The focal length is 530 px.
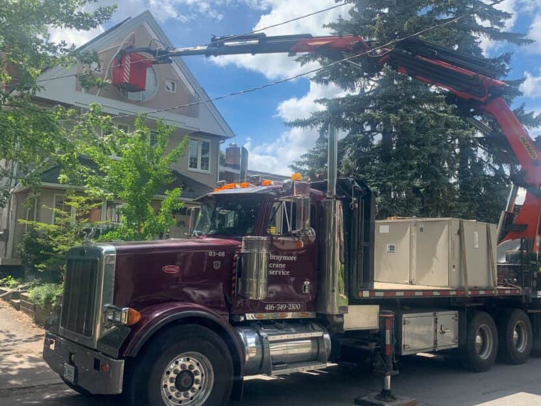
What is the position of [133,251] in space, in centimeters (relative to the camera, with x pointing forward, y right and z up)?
(598, -152, -54)

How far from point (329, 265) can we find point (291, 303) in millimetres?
734

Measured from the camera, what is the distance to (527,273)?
11.0m

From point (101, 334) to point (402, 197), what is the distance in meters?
12.3

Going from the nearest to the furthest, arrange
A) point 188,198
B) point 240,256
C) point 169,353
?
point 169,353, point 240,256, point 188,198

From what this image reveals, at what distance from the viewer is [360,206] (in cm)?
767

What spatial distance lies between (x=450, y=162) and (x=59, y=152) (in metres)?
11.7

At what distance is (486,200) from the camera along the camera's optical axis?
1807cm

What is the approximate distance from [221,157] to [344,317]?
24.5 m

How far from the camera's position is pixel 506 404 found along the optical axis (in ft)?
23.8

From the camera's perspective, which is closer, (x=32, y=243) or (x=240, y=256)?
(x=240, y=256)

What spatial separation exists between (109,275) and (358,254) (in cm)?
346

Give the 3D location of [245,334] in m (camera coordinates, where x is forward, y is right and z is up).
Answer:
(6.29, -0.29, -1.55)

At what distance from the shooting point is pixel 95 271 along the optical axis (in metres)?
5.91

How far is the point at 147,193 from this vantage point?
36.2 feet

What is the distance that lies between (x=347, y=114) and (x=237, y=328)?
1280cm

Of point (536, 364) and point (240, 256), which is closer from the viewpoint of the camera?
point (240, 256)

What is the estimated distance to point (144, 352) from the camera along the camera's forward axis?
18.0 feet

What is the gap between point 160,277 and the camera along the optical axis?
20.0 ft

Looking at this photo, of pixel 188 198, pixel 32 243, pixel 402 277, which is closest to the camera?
pixel 402 277

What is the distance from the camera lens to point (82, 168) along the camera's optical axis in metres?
11.4

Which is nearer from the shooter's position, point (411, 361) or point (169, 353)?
point (169, 353)

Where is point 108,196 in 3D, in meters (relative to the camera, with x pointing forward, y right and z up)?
(11.55, -3.47, 0.14)
